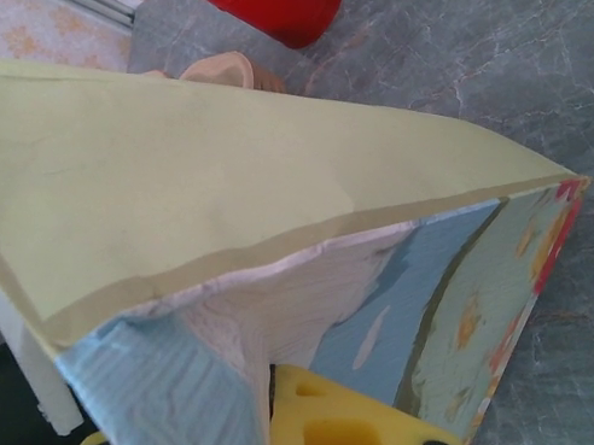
[request] What's the camera's distance to the spot at (100, 34) in mm?
[reply] I'd say 852 mm.
[request] Which is further into the scene, the spot at (27, 57) or the spot at (325, 396)?
[reply] My answer is the spot at (27, 57).
[request] Which one is deeper in the image, the spot at (199, 57) or the spot at (514, 68)?
[reply] the spot at (199, 57)
[request] What's the distance between the spot at (27, 57) and the spot at (100, 34) in mm?
[reply] Around 147 mm.
[request] Depth of the spot at (592, 181) from the viewer in mm?
[reply] 277 mm.
[request] How long would a straight line from the spot at (199, 57) to the spot at (570, 58) be in mm?
[reply] I'd say 460 mm.
